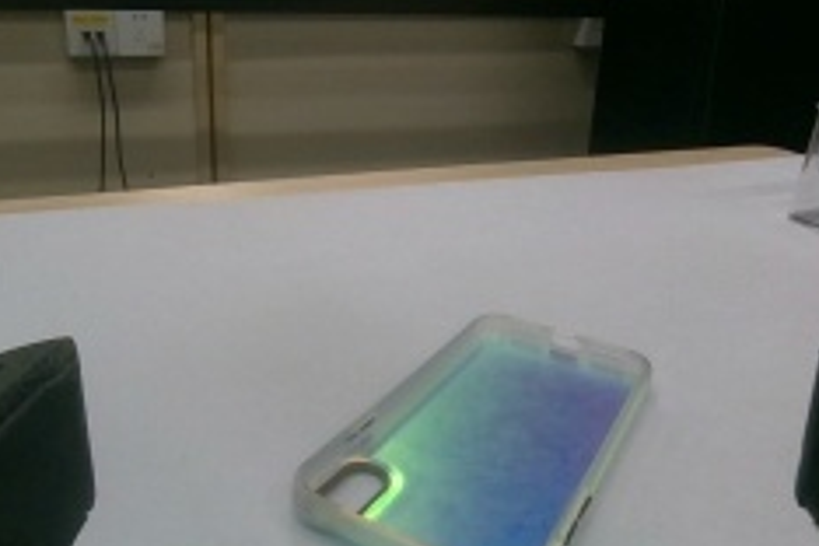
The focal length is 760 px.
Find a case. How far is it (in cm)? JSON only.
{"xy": [484, 467], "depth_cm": 24.7}
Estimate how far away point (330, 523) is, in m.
0.22
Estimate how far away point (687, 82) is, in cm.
134.4
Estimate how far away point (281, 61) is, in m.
1.56
